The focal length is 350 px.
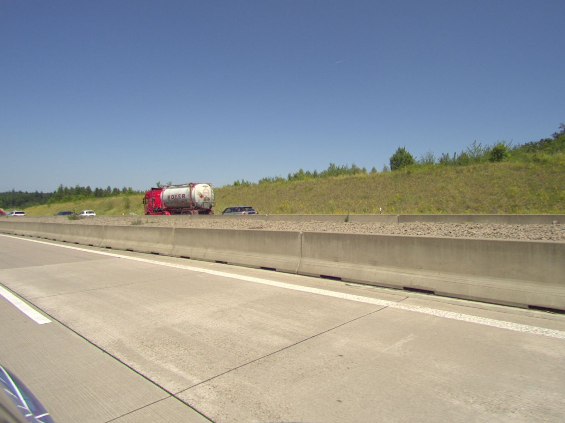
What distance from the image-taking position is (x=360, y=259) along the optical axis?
7406 mm

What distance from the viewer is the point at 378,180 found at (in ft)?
127

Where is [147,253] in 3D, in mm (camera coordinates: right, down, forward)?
(-4978, 1526, 13163)

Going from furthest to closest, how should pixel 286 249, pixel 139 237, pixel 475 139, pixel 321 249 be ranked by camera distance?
1. pixel 475 139
2. pixel 139 237
3. pixel 286 249
4. pixel 321 249

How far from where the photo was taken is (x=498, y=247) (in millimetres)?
5628

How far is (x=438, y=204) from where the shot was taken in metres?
30.1

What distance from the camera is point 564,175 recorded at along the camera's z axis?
1051 inches

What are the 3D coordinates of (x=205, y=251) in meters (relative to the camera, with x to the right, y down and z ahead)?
(-2.43, 1.23, 11.22)

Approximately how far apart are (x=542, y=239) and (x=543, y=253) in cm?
20

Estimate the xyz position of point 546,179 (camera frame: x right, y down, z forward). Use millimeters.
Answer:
(20849, -2456, 27231)

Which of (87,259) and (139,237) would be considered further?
(139,237)

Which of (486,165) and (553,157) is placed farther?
(486,165)

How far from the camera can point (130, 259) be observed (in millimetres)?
11472

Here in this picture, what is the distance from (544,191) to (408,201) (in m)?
10.4

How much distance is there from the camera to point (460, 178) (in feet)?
107

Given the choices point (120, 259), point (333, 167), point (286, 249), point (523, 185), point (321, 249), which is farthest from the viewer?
point (333, 167)

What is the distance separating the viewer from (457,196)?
30.2 m

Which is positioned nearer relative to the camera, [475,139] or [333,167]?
[475,139]

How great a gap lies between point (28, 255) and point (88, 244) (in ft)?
14.9

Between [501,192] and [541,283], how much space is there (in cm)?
2697

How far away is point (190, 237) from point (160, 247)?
6.29ft

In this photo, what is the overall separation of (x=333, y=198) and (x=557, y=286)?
3478cm

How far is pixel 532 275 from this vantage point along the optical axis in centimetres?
536
